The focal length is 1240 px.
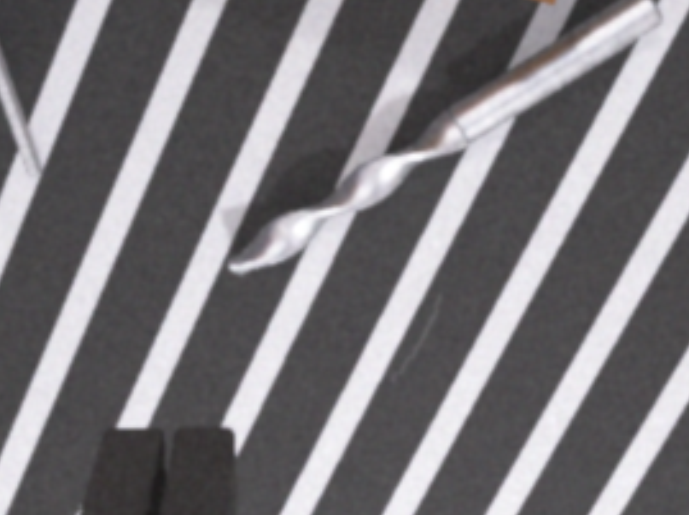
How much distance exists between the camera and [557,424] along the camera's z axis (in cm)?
26.9

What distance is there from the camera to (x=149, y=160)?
0.812 feet

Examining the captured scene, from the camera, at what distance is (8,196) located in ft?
0.818

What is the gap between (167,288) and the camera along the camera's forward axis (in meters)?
0.257

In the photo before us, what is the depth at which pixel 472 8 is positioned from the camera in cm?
23.8
